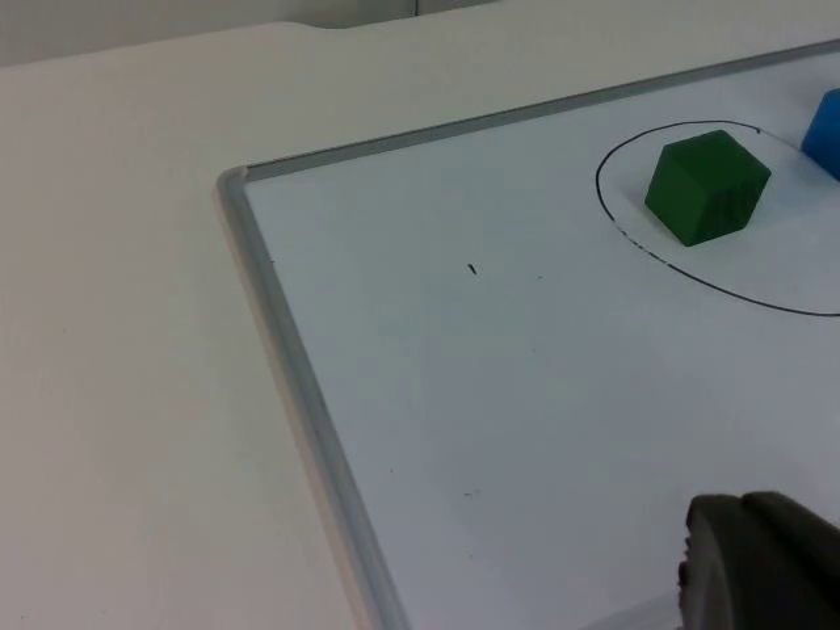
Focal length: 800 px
[request] What is the true 3D distance from the whiteboard at column 529, row 373 to the green cube at column 706, row 187? In millimetres, please.
[reply] Roughly 167 millimetres
[request] What's the actual width across the green cube at column 706, row 187? In millimetres, please.
[reply] Roughly 77 millimetres
[request] So how far away from us is the blue cube at column 820, row 145 in this picture? In millimetres, please.
[reply] Roughly 596 millimetres
